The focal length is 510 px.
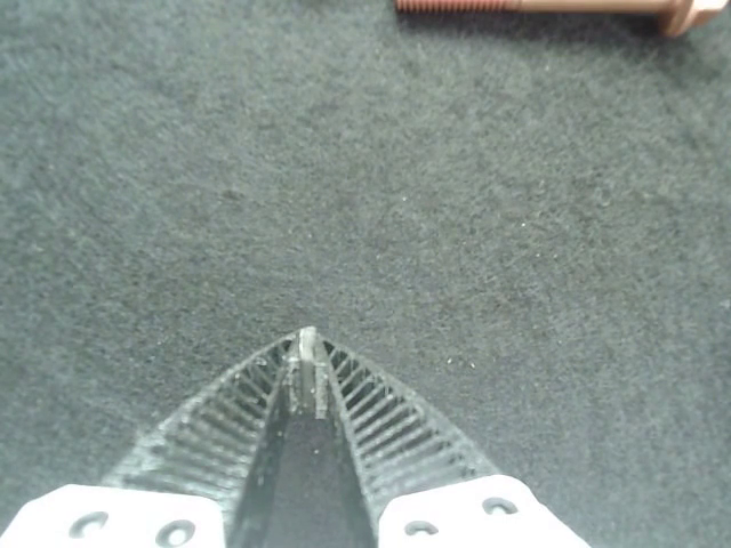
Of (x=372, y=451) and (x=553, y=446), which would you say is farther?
(x=553, y=446)

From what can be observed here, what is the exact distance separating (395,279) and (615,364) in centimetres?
7.2

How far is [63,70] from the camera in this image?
6.87 inches

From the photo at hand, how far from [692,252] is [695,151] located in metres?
0.033

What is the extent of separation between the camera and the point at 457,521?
0.246ft

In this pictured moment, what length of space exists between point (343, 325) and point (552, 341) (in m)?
0.065

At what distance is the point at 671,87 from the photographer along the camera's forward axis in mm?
169

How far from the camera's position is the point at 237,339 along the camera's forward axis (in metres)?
0.161

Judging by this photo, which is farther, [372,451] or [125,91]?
[125,91]

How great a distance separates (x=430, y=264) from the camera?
0.537 feet

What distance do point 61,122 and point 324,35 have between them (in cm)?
9.3

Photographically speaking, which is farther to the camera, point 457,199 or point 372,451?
point 457,199

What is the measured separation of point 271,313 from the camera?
6.38 inches

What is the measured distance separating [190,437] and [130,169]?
109 millimetres

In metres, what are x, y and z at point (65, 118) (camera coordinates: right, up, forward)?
(-0.101, 0.051, 0.173)

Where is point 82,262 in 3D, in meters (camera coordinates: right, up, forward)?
(-0.091, 0.003, 0.166)

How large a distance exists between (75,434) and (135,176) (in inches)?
3.26

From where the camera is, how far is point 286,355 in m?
0.124

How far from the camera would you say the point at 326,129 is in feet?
0.557

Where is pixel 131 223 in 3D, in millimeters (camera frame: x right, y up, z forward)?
(-76, 15, 167)

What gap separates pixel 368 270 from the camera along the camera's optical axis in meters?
0.164
